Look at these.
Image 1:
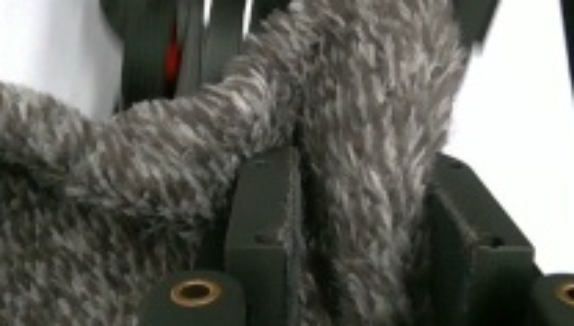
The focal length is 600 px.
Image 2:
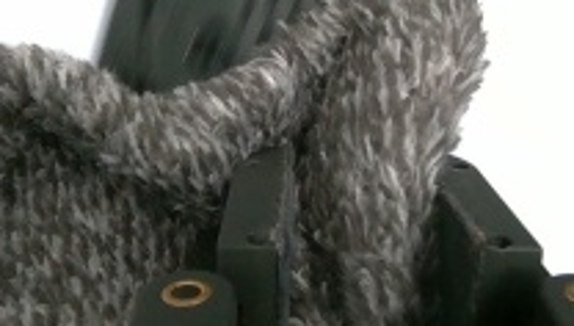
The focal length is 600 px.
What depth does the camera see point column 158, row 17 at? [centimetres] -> 12.6
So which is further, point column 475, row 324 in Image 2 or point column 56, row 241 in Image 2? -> point column 56, row 241 in Image 2
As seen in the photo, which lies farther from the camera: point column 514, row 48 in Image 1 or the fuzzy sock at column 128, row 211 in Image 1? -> point column 514, row 48 in Image 1
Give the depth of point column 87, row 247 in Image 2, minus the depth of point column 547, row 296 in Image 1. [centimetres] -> 3.0
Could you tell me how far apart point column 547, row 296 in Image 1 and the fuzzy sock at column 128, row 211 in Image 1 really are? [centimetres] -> 6.1
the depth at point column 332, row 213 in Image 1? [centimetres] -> 8.5
